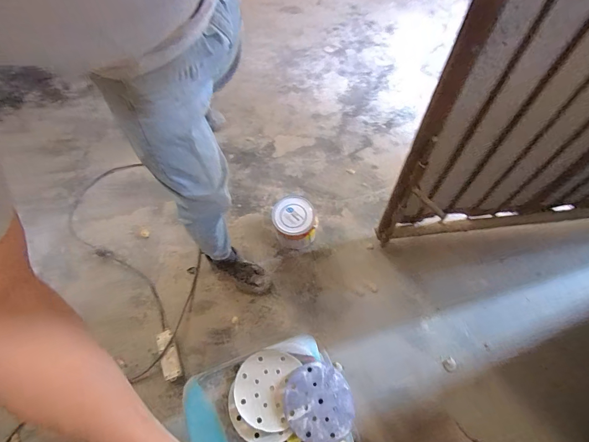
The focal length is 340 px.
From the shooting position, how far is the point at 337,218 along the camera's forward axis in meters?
1.369

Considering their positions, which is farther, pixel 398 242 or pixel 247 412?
pixel 398 242

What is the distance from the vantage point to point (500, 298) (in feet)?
3.999

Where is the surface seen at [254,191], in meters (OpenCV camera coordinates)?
(-0.170, -0.125, 1.447)

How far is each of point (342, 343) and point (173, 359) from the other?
570 millimetres

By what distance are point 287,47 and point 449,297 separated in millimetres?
1465

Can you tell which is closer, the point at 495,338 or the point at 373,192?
the point at 495,338

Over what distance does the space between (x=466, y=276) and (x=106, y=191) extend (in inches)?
58.50

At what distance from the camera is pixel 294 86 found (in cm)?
170.3

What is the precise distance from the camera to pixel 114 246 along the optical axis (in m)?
1.333

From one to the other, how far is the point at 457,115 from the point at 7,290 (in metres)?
0.849

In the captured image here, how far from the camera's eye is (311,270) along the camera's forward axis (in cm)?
127.0

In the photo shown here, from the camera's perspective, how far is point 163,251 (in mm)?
1324

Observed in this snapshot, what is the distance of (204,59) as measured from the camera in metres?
0.620

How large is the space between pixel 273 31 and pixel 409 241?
4.562 ft

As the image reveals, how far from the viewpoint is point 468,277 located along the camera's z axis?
1.244 m

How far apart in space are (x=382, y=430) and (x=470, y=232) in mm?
780

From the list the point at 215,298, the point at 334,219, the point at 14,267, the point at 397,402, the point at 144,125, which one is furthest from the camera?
the point at 334,219

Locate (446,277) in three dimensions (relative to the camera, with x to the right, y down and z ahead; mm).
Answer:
(560, 209, 1243)

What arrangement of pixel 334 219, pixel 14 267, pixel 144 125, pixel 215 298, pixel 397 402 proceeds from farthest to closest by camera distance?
pixel 334 219
pixel 215 298
pixel 397 402
pixel 144 125
pixel 14 267

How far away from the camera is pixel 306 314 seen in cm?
120.8

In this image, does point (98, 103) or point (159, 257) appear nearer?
point (159, 257)

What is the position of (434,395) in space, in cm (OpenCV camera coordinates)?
(44.3, 55.1, 106.4)
